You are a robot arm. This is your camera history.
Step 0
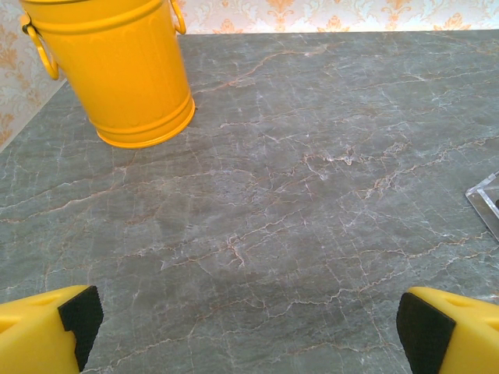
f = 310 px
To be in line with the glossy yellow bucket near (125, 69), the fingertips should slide 0.088 metres left.
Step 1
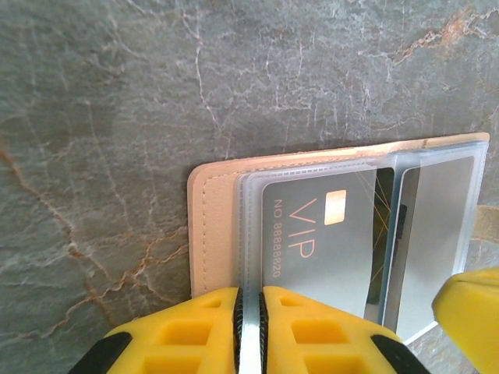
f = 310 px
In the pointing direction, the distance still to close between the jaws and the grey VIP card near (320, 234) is 0.015 metres.
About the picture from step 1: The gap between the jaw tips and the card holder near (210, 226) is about 0.028 metres.
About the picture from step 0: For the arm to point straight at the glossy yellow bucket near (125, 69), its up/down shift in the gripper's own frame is 0.054 metres up.
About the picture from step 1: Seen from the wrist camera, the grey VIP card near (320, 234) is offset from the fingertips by 0.023 metres right.
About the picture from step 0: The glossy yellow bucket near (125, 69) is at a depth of 0.212 metres.
